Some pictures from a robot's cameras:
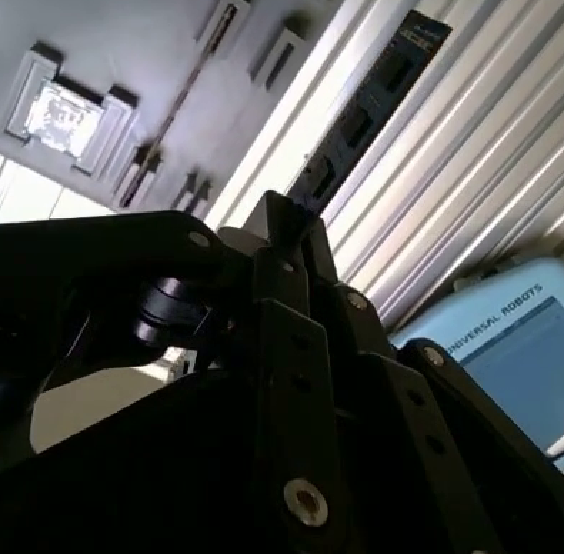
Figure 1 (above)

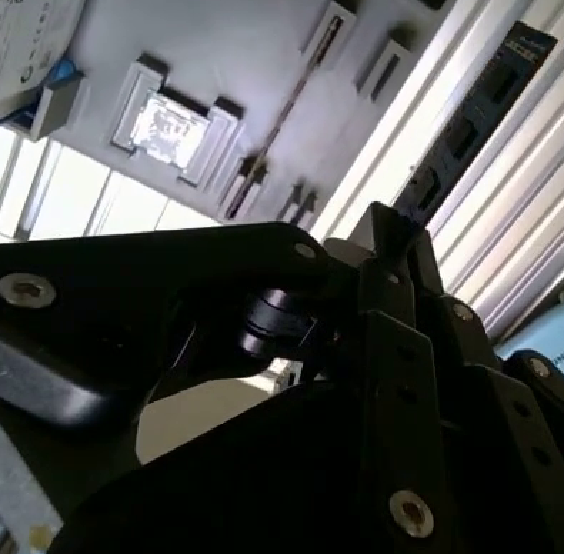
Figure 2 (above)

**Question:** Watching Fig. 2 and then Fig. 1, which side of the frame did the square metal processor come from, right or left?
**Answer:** right

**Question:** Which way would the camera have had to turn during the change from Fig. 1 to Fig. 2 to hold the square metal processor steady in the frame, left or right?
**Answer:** right

